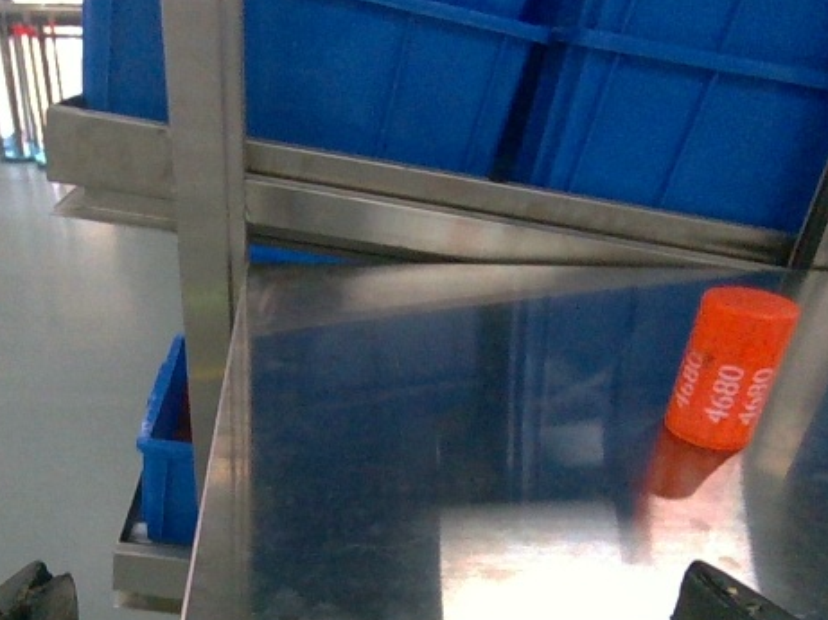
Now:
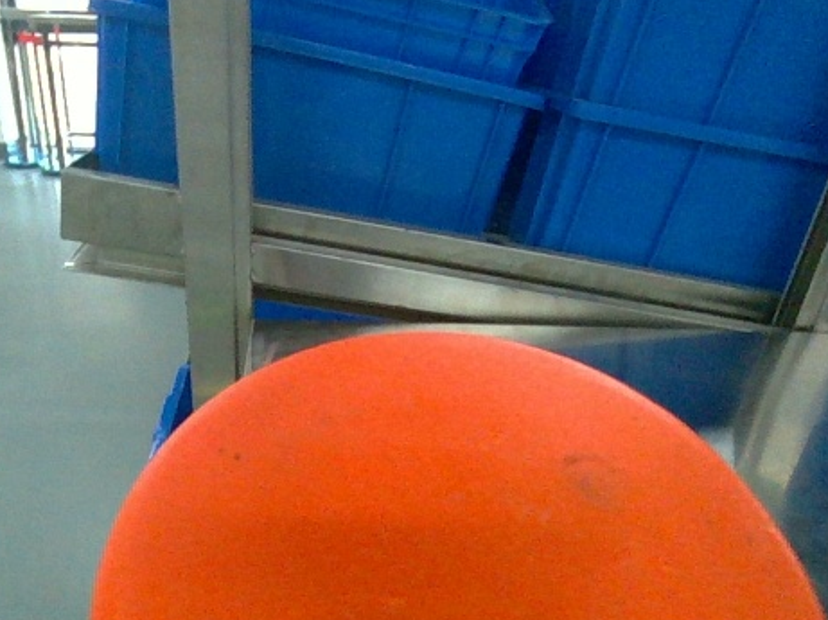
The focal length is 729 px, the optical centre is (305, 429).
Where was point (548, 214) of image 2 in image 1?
[554, 153]
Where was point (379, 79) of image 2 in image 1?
[377, 12]
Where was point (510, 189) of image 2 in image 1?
[514, 134]
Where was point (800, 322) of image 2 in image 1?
[817, 261]
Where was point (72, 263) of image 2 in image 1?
[59, 206]
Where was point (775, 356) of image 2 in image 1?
[791, 297]
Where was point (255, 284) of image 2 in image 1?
[250, 225]
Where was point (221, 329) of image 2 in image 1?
[215, 272]
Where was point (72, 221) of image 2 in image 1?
[58, 160]
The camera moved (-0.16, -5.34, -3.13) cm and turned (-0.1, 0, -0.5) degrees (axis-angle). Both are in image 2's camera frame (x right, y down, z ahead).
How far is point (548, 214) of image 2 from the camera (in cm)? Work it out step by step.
Match in image 1: (554, 153)
Lens distortion: small
With the camera's turn undone = (554, 153) rotated by (0.1, 0, 0.5) degrees = (557, 154)
Shift in y = 154 − 214 = -60 px
Pixels from centre = 154 − 429 = -275 px
Depth = (focal length × move down − pixels from centre × move ahead) ÷ shift = (729 × (-5.34) − (-275) × (-3.13)) ÷ (-60) = (-3892.86 − 860.75) ÷ (-60) = -4753.61 ÷ (-60) = 79.2 cm
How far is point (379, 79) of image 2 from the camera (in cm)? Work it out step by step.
Match in image 1: (377, 12)
Lens distortion: small
With the camera's turn undone = (377, 12) rotated by (0.1, 0, 0.5) degrees = (381, 11)
Shift in y = 11 − 79 = -68 px
Pixels from centre = 11 − 429 = -418 px
Depth = (focal length × move down − pixels from centre × move ahead) ÷ shift = (729 × (-5.34) − (-418) × (-3.13)) ÷ (-68) = (-3892.86 − 1308.34) ÷ (-68) = -5201.2 ÷ (-68) = 76.5 cm
